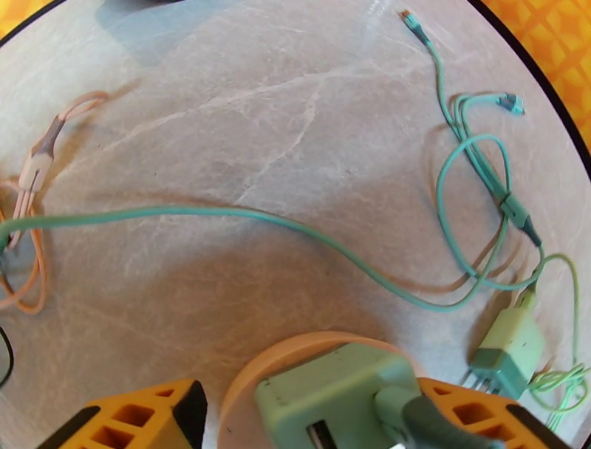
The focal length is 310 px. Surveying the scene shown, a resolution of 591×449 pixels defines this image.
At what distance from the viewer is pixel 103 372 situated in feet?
0.38

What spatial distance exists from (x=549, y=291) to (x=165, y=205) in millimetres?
270

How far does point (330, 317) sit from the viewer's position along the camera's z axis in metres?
0.14

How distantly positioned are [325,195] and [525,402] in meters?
0.21

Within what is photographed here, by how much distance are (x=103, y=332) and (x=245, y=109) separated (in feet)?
0.45

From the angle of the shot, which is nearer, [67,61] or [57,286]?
[57,286]

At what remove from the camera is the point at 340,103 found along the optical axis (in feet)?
0.56

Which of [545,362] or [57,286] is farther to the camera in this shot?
[545,362]

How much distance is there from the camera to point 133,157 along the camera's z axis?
142 mm

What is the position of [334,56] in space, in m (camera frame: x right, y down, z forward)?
(0.024, -0.120, 0.180)

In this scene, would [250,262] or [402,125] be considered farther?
[402,125]

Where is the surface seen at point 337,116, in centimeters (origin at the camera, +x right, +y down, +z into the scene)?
(2.3, -6.9, 16.9)

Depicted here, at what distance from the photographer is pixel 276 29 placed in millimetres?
178

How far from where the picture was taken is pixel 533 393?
144mm

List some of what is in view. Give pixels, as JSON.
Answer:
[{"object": "pink cable", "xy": [34, 173]}]

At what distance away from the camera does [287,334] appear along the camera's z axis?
138 mm

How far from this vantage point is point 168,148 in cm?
14.7

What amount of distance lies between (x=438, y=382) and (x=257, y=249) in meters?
0.10
